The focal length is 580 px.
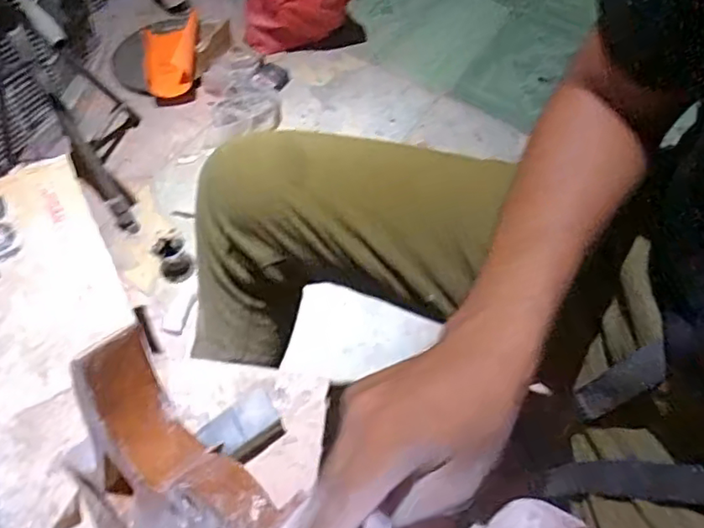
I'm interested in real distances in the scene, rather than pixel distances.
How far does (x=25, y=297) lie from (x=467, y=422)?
545 mm

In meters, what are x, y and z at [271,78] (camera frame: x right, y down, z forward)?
(-0.193, -0.443, 1.352)

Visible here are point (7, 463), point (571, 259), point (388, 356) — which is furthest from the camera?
point (388, 356)

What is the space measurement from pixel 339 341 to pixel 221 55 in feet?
2.39

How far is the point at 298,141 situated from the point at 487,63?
1.05 metres

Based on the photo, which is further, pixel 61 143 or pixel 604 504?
pixel 61 143

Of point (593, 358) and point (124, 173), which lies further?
point (124, 173)

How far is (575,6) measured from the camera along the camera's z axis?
1477 mm

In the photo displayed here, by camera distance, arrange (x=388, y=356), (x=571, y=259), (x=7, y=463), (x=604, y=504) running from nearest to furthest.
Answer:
(x=571, y=259) < (x=604, y=504) < (x=7, y=463) < (x=388, y=356)

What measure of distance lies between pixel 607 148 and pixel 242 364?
1.356ft

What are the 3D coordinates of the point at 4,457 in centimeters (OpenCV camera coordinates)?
(-34.7, 19.3, 56.6)

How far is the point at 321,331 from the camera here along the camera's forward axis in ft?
3.67

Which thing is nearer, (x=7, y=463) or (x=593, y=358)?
(x=593, y=358)

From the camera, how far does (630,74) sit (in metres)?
0.40

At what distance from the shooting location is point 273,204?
500 mm

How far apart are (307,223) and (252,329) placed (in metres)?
0.17

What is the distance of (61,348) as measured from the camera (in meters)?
0.62

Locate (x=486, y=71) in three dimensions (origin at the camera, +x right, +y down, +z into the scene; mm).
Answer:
(323, -468, 1421)

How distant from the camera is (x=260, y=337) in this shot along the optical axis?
2.041 ft

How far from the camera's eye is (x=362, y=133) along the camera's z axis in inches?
52.83

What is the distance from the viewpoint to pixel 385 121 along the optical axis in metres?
1.35

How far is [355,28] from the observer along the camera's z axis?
1451 millimetres

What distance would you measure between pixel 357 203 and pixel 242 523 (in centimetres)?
29.3
